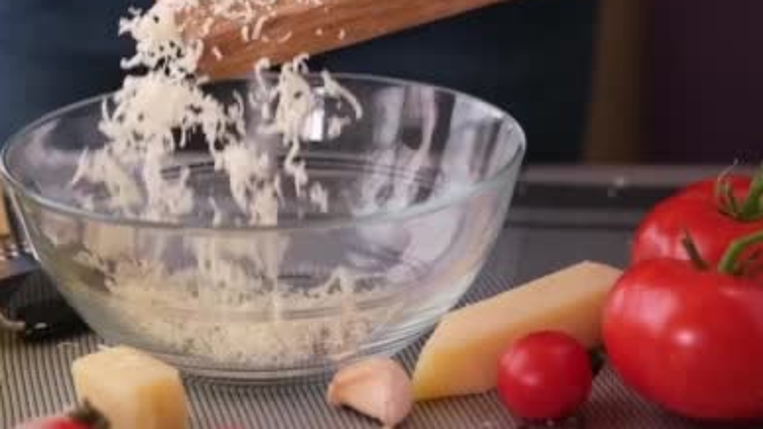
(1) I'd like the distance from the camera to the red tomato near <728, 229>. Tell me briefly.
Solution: Roughly 935 mm from the viewpoint.
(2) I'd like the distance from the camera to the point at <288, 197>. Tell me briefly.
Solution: Roughly 1031 mm from the viewpoint.
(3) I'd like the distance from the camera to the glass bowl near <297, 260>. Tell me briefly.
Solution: Roughly 924 mm from the viewpoint.
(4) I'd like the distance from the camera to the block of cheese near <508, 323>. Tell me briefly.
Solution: Roughly 931 mm from the viewpoint.
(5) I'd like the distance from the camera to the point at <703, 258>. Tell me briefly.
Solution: Roughly 927 mm from the viewpoint.
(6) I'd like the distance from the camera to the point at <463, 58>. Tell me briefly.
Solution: Roughly 1427 mm from the viewpoint.
